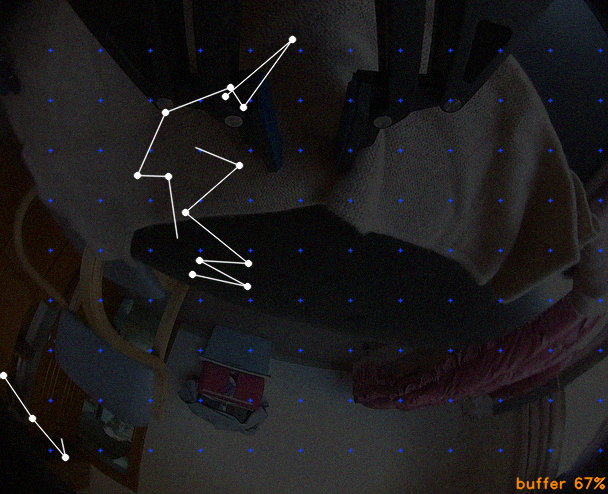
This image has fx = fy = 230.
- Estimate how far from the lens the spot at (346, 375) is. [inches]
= 80.7
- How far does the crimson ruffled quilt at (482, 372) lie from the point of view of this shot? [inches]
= 22.3
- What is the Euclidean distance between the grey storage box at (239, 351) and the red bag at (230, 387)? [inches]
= 12.7
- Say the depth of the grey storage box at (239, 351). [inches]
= 63.8
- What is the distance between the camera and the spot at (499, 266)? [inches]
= 6.1
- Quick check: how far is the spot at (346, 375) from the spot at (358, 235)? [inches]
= 96.0
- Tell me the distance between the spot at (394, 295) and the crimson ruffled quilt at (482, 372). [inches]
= 32.0
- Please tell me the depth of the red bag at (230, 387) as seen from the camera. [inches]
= 53.8
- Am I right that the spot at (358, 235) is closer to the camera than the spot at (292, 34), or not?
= No.
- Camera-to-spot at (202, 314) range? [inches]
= 66.2
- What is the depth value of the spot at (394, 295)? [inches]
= 8.5
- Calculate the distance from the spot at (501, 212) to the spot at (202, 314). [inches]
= 78.4
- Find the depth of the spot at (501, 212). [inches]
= 4.9
